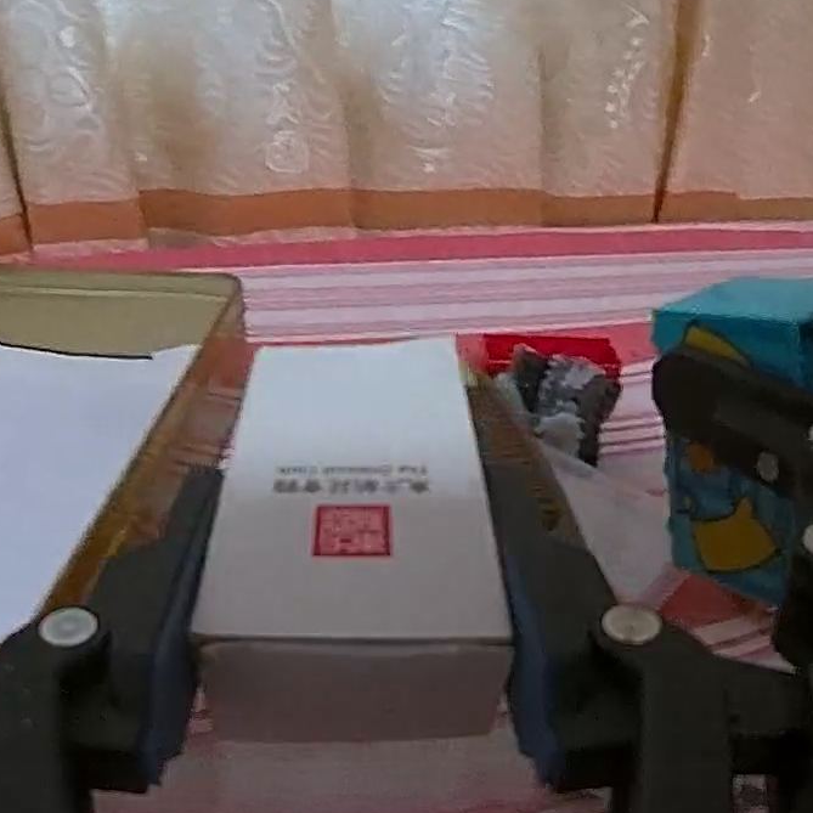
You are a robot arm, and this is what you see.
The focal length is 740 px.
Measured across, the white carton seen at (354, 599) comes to 39 millimeters.
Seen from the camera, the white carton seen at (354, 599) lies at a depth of 88 millimeters.
